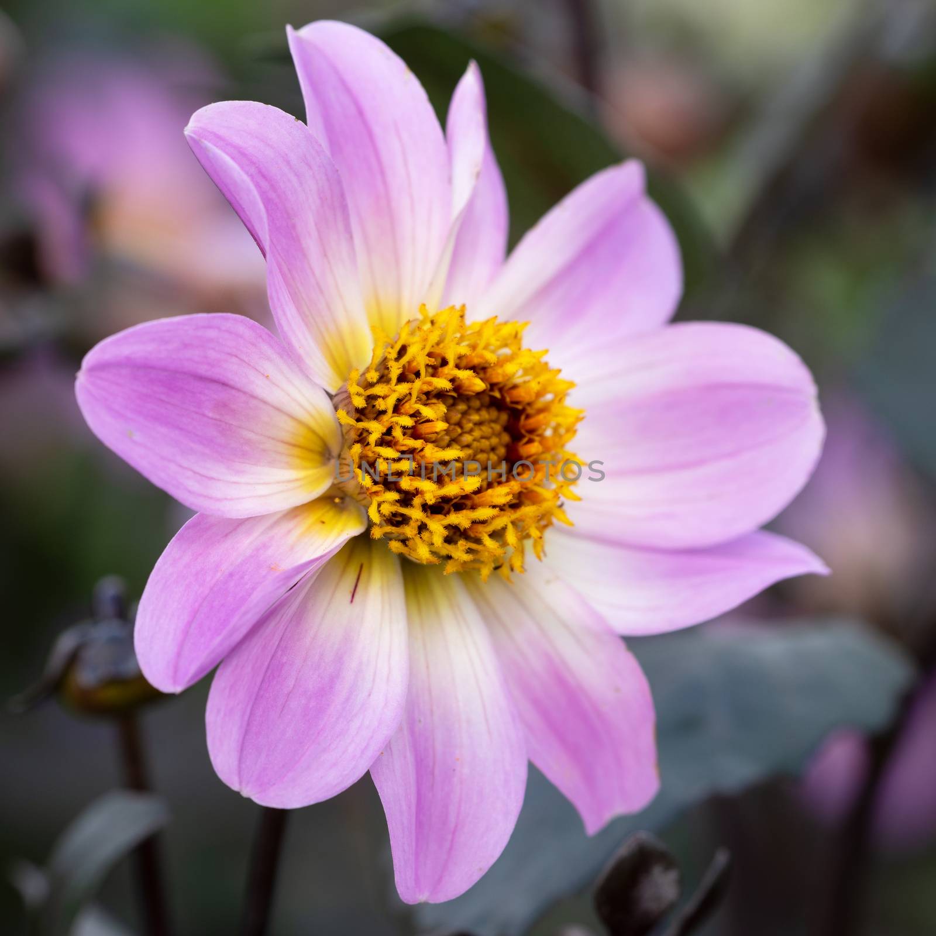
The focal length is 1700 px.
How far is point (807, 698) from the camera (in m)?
0.23
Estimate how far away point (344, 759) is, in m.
0.16
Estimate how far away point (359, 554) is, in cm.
18.0
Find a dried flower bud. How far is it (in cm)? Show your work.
Position in the image: (95, 662)
Edges: (70, 706), (124, 589)
Span in the image = √((124 − 70)² + (706 − 589)²) = 129 px
Physical span ≈ 1.4 cm
Distance from the camera = focal length × physical span / span in the image = 1700 × 1.4 / 129 = 18.4 cm
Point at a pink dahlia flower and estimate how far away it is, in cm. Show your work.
Position in the image: (457, 553)
Edges: (365, 35), (496, 854)
Span in the image = √((496 − 365)² + (854 − 35)²) = 829 px
Physical span ≈ 8.9 cm
Distance from the camera = focal length × physical span / span in the image = 1700 × 8.9 / 829 = 18.3 cm
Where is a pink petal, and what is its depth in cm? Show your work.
Position in the image: (449, 749)
Edges: (449, 578), (449, 898)
Span in the image = 898 − 578 = 320 px
Physical span ≈ 3.3 cm
Distance from the camera = focal length × physical span / span in the image = 1700 × 3.3 / 320 = 17.5 cm
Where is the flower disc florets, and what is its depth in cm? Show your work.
Position in the image: (460, 443)
Edges: (424, 308), (489, 574)
Span in the image = √((489 − 424)² + (574 − 308)²) = 274 px
Physical span ≈ 3.0 cm
Distance from the camera = focal length × physical span / span in the image = 1700 × 3.0 / 274 = 18.6 cm
